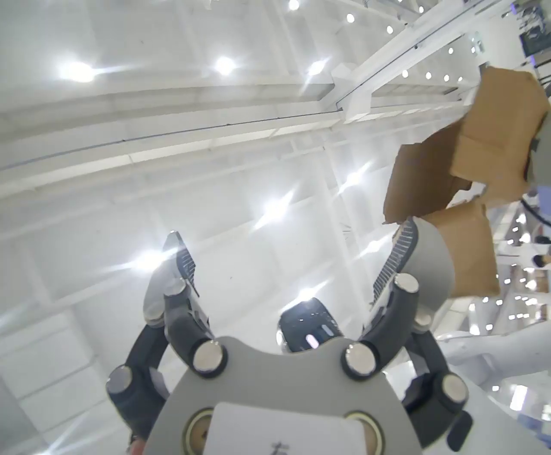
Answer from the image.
Could you estimate how far the surface at x=363, y=169 is from the camera? Answer: 4.63 metres
Could you estimate how far the surface at x=135, y=163 is from the camera? Answer: 2.55 metres
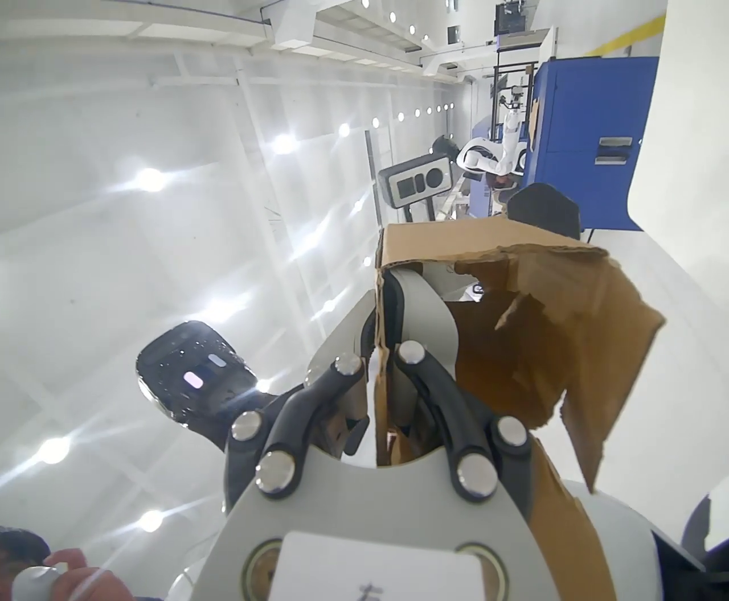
Could you estimate how far the surface at x=353, y=248 is from the camera? Answer: 5.65 metres
Could you estimate how far the surface at x=253, y=239 is from the camera? Answer: 3.92 metres
